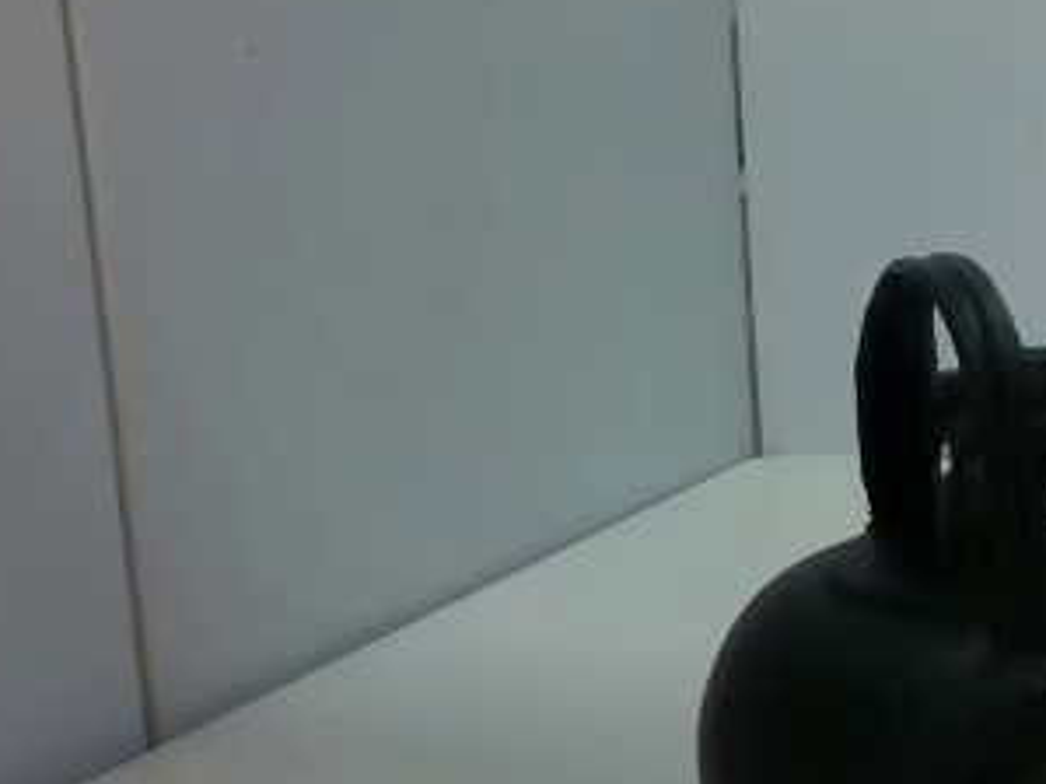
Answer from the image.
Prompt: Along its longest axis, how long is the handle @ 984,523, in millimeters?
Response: It's 74 mm long.

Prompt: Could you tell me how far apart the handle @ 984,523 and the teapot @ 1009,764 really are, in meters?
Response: Roughly 0.050 m.

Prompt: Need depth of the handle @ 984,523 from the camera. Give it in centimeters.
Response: It's about 44.0 cm away.

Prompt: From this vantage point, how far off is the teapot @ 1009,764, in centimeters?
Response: Roughly 42.3 cm.

